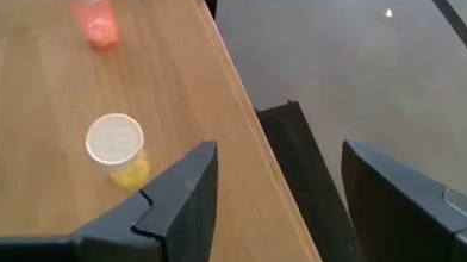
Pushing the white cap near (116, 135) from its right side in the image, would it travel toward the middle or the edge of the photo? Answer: The edge
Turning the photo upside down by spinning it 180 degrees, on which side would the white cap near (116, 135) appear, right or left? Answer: Right
